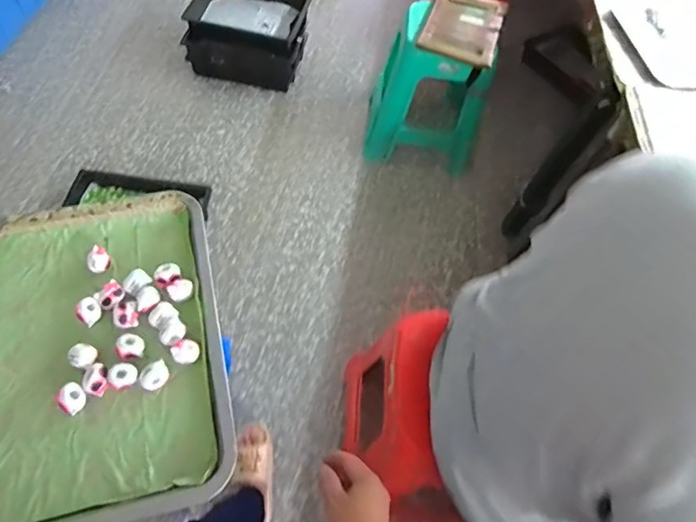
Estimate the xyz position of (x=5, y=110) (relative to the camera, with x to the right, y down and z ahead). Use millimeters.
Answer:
(-1254, -546, 1653)

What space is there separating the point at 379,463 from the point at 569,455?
464mm

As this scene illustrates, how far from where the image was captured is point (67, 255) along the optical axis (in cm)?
50.8

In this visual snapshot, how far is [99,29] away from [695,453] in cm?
226.0

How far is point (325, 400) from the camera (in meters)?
1.348

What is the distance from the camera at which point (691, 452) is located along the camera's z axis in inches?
17.57

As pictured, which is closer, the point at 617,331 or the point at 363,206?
the point at 617,331

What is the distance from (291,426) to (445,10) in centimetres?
127.1

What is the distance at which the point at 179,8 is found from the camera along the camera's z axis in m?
1.967

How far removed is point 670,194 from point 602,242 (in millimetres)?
81

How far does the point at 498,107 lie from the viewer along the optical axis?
2087 mm

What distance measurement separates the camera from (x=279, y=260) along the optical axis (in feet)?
4.964

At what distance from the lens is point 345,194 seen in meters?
1.624

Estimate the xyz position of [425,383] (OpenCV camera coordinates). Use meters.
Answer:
(0.135, 0.214, 0.934)

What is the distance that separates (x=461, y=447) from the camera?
2.511ft

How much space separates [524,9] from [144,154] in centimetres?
164.6

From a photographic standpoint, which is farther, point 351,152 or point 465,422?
point 351,152

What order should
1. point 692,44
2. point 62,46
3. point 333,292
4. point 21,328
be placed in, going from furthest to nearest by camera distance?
point 62,46, point 333,292, point 692,44, point 21,328

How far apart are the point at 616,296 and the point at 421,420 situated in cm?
47.4

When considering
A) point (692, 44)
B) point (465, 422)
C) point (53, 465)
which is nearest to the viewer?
point (53, 465)

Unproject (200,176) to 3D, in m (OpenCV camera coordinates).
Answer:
(-0.502, -0.289, 1.606)

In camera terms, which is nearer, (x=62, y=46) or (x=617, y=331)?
(x=617, y=331)

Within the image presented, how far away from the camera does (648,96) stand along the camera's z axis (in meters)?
1.039
